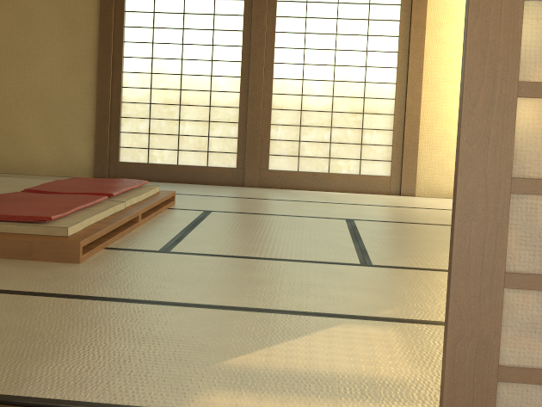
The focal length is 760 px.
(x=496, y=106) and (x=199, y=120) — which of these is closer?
(x=496, y=106)

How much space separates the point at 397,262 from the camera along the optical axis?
3.87 m

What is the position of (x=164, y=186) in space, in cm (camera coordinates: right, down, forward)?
(-100, -16, 710)

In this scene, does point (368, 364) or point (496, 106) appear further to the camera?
point (368, 364)

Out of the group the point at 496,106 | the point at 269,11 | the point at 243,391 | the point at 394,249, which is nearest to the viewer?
the point at 496,106

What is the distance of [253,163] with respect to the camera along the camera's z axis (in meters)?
7.46

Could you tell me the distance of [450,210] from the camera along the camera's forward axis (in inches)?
250

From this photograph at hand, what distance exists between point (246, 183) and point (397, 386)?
550cm

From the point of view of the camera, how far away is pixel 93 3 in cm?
742

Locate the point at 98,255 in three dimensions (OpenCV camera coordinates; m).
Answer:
(-0.82, 0.25, 3.61)

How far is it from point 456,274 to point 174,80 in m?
6.29

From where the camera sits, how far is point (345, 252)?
4063mm

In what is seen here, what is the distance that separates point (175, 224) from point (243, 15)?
3.28 m

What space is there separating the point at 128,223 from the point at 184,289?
5.10 ft

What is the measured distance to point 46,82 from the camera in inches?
297

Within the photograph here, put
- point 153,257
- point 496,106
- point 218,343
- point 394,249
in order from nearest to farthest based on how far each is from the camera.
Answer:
point 496,106 < point 218,343 < point 153,257 < point 394,249

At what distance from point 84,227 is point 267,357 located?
1.80 metres

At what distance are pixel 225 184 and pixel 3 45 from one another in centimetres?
266

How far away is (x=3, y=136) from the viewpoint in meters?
7.61

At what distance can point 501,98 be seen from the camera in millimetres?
1435

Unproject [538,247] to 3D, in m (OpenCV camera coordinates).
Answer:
(0.50, 0.08, 1.47)

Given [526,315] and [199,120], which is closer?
[526,315]

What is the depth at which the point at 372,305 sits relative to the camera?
2.94 metres
